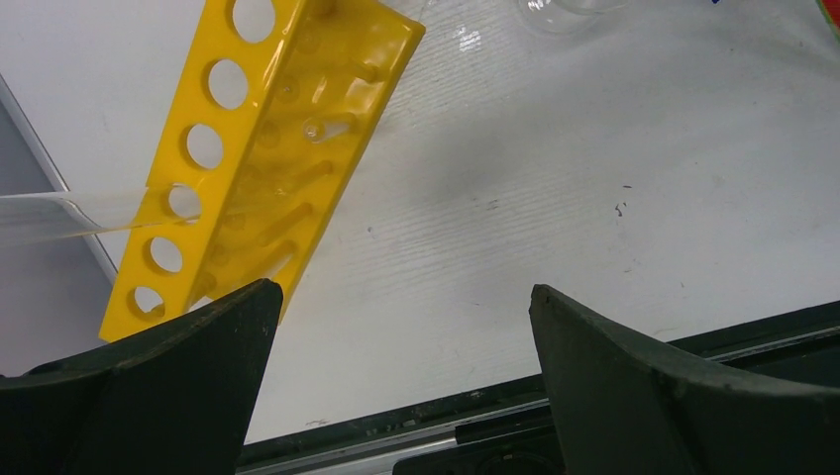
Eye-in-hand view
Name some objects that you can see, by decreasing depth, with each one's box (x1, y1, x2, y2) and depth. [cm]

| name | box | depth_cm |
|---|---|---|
| yellow test tube rack | [100, 0, 425, 341] | 27.4 |
| clear plastic tube | [0, 185, 201, 246] | 16.0 |

